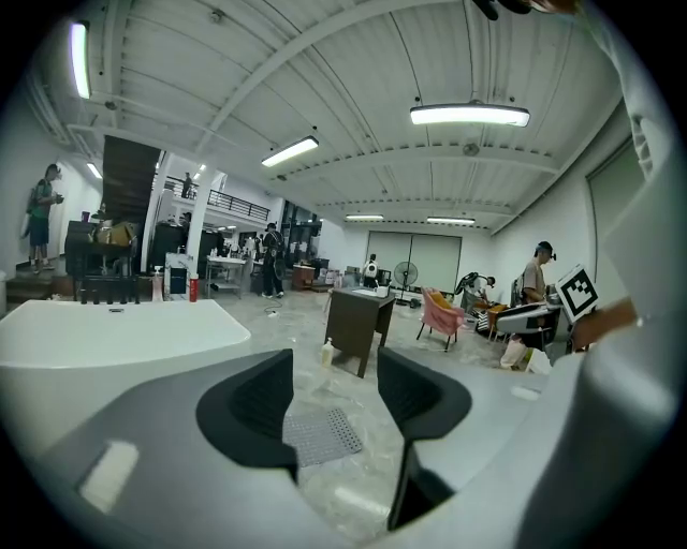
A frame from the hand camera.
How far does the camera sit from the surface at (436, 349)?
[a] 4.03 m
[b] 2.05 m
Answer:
[b]
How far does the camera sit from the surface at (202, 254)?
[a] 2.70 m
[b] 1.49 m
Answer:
[a]
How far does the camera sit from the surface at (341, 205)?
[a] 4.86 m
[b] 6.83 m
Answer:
[a]
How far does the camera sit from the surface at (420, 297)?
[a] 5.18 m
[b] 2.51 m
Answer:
[a]
